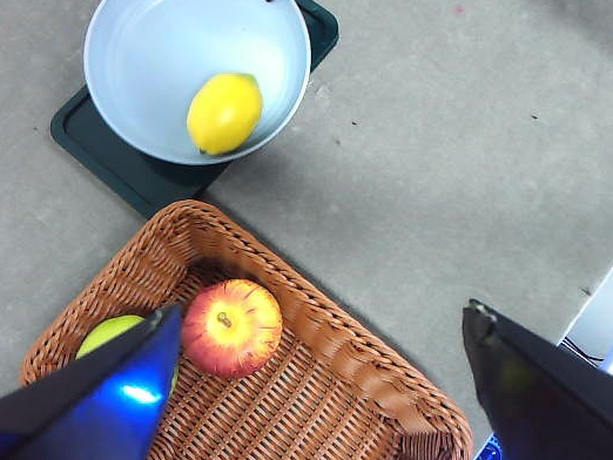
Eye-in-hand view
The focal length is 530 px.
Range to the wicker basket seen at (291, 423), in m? Somewhere near 0.432 m.
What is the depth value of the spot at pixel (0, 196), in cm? Estimated at 52.4 cm.
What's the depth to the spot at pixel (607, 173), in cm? The spot at pixel (607, 173) sits about 46.7 cm away.
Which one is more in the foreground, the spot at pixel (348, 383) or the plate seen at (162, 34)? It looks like the spot at pixel (348, 383) is nearer.
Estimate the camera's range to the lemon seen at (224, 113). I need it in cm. 45.3 cm, roughly.
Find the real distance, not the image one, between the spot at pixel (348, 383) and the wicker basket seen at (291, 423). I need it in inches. Best guess: 2.1 in.
